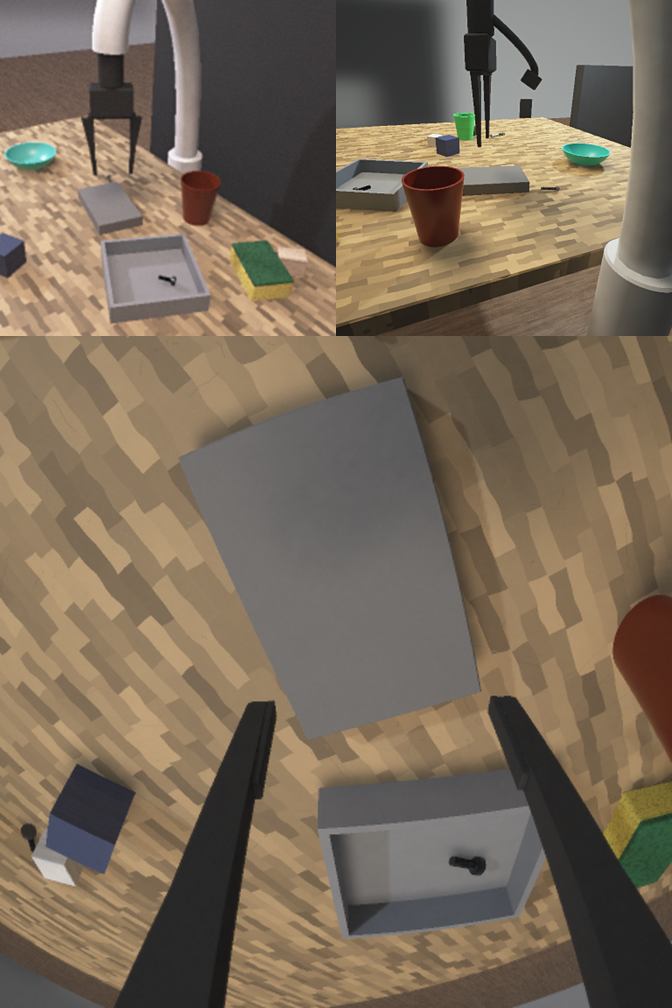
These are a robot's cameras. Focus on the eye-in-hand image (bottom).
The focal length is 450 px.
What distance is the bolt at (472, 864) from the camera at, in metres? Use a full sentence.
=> The bolt at (472, 864) is at a depth of 0.312 m.
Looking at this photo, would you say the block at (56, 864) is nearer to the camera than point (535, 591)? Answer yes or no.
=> no
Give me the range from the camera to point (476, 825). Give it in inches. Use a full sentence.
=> Point (476, 825) is at a depth of 11.8 in.
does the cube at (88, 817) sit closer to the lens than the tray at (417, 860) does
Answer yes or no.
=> yes
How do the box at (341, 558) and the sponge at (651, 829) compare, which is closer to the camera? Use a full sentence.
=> Looking at the box at (341, 558) and the sponge at (651, 829), what sits nearer the lens is the box.
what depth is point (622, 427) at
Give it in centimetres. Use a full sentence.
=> The z-distance from the camera to point (622, 427) is 16.2 cm.
